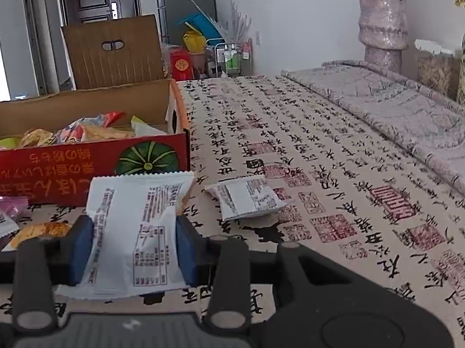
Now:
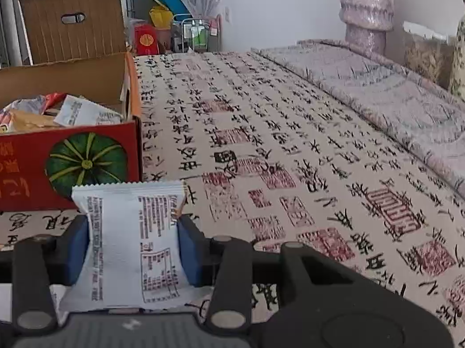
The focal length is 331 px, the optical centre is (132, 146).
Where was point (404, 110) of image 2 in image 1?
[413, 121]
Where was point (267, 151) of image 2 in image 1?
[290, 158]
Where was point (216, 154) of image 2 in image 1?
[248, 162]
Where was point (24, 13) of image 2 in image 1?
[66, 40]
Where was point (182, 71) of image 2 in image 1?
[218, 94]
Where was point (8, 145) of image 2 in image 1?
[86, 151]
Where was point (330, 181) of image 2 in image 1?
[340, 180]
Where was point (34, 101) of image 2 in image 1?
[95, 119]
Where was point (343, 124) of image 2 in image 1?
[356, 135]
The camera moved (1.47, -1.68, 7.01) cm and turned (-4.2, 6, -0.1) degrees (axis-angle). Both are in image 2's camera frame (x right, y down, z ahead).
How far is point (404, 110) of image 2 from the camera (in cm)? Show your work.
Match in image 1: (413, 121)
Lens distortion: too large to triangulate
Depth by eye ≈ 35.6 cm
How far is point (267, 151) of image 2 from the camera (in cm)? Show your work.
Match in image 1: (290, 158)
Lens distortion: too large to triangulate
Depth by eye ≈ 30.7 cm
